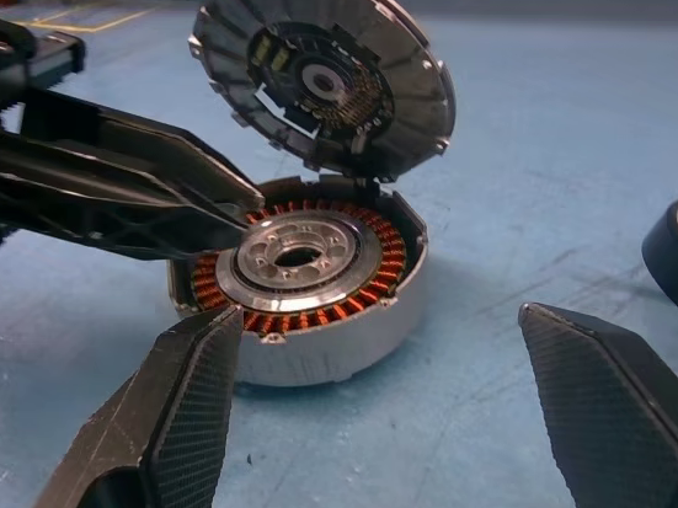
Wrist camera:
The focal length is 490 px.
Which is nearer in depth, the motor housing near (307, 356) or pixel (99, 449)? Pixel (99, 449) is in front.
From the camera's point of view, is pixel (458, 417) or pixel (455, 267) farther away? It's pixel (455, 267).
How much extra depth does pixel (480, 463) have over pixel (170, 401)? About 7.5 cm further away.
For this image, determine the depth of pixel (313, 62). About 16.3 cm.
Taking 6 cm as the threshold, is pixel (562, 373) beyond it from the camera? yes
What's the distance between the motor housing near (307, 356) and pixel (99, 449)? It's about 9.6 cm.
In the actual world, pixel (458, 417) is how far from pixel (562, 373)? They're about 7.3 cm apart.
